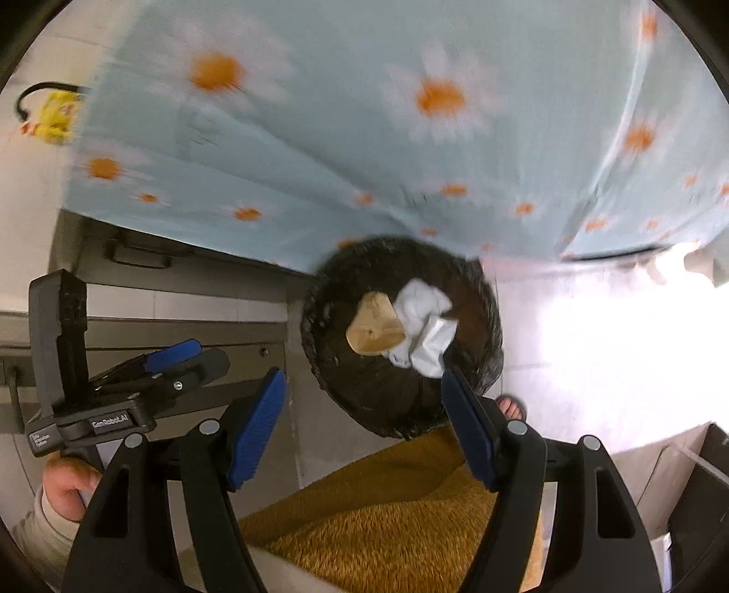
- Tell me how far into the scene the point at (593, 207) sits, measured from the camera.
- About 17.2 centimetres.
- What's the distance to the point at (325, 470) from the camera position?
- Depth: 97.1 centimetres.
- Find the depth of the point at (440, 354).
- 35.4 centimetres, roughly.
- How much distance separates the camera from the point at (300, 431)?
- Estimated at 102.4 centimetres.
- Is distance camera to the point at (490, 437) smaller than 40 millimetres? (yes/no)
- no
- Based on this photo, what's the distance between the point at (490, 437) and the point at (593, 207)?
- Estimated: 23.2 centimetres.
